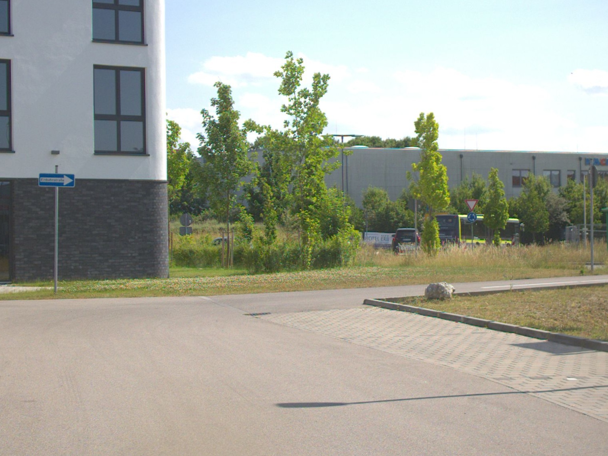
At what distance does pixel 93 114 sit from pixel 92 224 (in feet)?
10.1

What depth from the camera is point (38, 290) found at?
33.0 m

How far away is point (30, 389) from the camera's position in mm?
12955

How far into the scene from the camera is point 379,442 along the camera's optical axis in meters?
9.87

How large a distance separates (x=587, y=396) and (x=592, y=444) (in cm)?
318

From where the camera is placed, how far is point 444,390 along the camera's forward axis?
13.3m

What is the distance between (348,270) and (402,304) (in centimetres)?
1244

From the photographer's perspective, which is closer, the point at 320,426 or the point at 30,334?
the point at 320,426

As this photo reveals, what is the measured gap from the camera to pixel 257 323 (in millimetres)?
23135

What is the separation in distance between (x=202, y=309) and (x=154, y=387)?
13.4m

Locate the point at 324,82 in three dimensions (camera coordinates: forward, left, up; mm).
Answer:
(43794, -668, 4596)

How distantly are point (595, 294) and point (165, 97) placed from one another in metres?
16.8

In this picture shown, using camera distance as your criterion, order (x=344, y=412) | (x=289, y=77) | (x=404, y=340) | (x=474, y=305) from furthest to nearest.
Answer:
1. (x=289, y=77)
2. (x=474, y=305)
3. (x=404, y=340)
4. (x=344, y=412)

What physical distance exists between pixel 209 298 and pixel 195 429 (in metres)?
19.7

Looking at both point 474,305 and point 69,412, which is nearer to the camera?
point 69,412

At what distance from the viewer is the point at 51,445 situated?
31.7 feet

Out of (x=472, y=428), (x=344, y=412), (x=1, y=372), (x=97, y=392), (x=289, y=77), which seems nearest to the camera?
(x=472, y=428)

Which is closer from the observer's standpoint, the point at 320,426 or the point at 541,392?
the point at 320,426

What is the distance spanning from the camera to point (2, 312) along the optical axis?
25087 millimetres

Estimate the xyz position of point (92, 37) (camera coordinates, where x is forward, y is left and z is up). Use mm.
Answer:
(38992, 5986, 5347)

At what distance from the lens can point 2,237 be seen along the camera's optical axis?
3796 centimetres

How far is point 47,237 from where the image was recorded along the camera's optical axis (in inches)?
1504

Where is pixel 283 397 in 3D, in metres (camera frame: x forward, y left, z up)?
(12.61, 0.18, -1.54)
